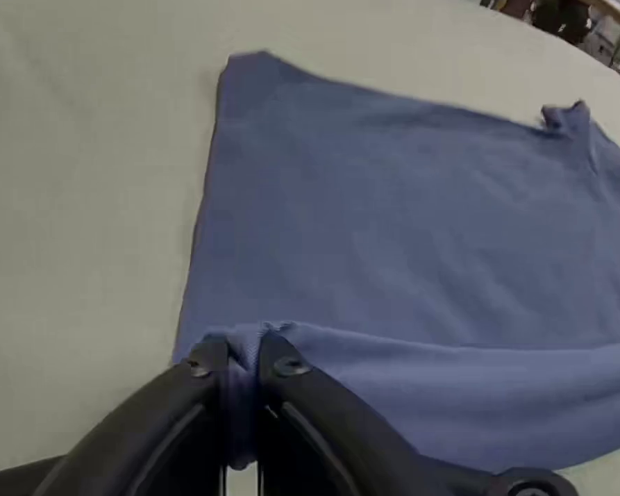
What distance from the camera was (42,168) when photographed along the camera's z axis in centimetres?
23.8

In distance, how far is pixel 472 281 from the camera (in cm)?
30.5

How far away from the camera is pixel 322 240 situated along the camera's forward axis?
28.4 cm

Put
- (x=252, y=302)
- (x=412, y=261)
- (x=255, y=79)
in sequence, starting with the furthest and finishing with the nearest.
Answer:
(x=255, y=79), (x=412, y=261), (x=252, y=302)

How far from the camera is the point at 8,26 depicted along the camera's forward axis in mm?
308

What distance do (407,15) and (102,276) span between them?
68.1 cm

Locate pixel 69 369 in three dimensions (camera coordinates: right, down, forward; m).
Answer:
(-0.125, 0.072, 0.184)

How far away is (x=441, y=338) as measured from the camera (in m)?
0.270

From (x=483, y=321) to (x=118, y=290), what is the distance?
0.257 meters

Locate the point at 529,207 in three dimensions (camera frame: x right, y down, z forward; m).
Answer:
(0.229, -0.032, 0.377)

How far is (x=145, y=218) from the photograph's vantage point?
0.248 metres

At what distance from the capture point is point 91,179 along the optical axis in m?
0.248

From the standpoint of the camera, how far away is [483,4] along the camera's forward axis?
1303 mm

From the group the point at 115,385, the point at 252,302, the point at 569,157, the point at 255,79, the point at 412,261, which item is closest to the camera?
the point at 115,385

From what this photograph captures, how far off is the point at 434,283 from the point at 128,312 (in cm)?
21.2

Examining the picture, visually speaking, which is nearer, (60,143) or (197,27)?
(60,143)

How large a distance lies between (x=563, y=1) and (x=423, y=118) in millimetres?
2440

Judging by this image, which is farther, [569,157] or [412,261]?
[569,157]

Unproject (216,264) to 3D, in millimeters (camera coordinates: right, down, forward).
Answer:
(-59, 11, 247)

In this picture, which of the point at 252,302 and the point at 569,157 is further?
the point at 569,157

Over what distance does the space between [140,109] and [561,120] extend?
0.532 m

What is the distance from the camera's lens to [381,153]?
0.355 metres

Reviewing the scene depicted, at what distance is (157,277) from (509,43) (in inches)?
33.78
